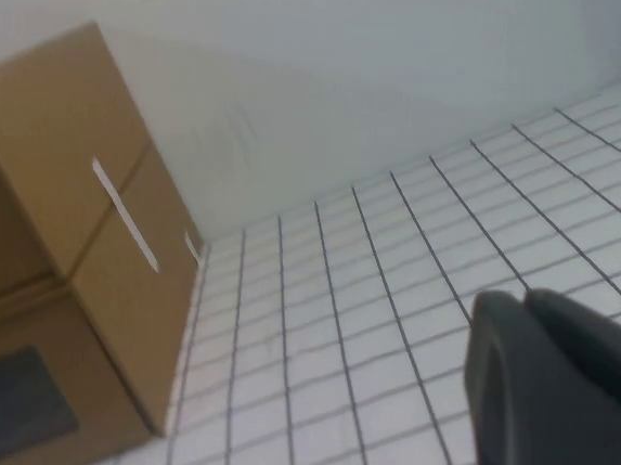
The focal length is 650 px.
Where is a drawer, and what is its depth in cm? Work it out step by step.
Location: (53, 110)
Edges: (24, 53), (103, 212)
Size in pixels = √((103 - 24)² + (212 - 53)²) = 178 px
Actual size ≈ 13.4 cm
Depth = focal length · actual size / size in pixels = 650 · 13.4 / 178 = 48.9 cm
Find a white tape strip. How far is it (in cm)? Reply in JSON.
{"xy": [99, 171], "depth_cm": 54.8}
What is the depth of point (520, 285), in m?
0.470
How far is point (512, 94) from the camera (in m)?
0.732
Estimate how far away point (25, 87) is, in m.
0.469
